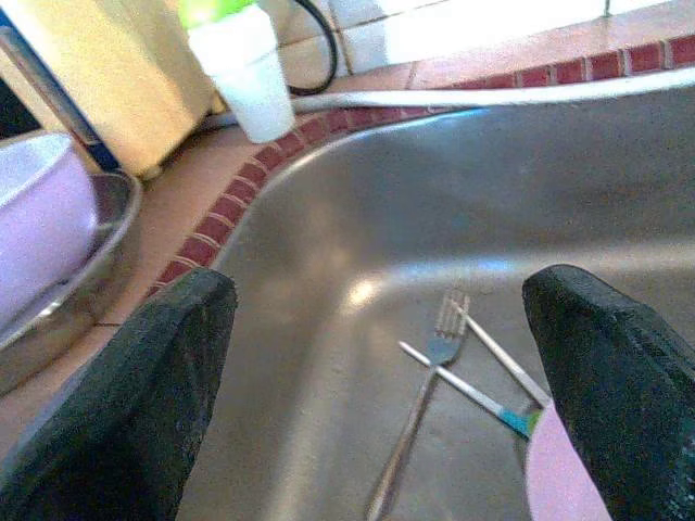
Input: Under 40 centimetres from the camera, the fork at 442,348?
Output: yes
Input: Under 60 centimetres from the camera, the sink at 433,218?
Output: yes
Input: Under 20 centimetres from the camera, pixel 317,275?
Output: no
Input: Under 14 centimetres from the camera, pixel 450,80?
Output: no
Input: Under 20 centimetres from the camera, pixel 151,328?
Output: yes
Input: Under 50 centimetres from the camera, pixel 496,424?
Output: yes
